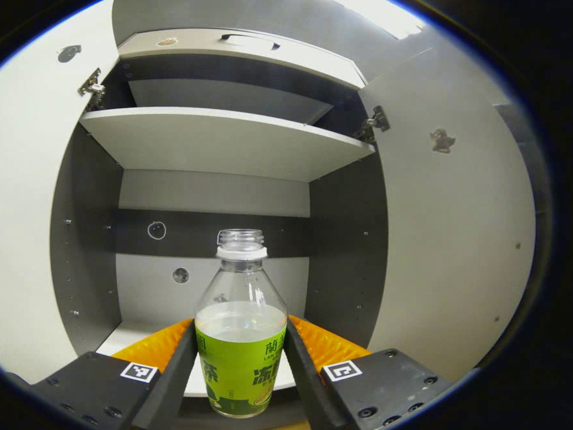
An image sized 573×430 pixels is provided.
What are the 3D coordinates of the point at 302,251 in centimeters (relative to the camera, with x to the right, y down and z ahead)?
(4.5, 10.9, 54.4)

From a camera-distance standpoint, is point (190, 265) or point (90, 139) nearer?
point (90, 139)

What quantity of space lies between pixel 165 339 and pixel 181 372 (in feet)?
0.094

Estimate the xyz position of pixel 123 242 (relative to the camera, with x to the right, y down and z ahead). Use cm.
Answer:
(-36.1, 6.9, 35.3)

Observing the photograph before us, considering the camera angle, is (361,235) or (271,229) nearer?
(361,235)

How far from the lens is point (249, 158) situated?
0.400 metres

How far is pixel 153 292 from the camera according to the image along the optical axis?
0.372 metres

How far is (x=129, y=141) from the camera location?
259 mm

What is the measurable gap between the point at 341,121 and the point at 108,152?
50.0cm

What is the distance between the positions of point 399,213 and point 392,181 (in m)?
0.060

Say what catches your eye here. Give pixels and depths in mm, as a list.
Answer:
- bottle [241, 336]: 93 mm

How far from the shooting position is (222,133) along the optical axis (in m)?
0.293

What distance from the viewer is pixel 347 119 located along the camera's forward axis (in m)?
0.400

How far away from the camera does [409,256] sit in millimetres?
264

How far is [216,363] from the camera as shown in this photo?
92 millimetres

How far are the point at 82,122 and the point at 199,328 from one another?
0.338 meters

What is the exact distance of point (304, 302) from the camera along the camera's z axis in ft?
1.745

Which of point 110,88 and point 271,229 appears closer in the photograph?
point 110,88
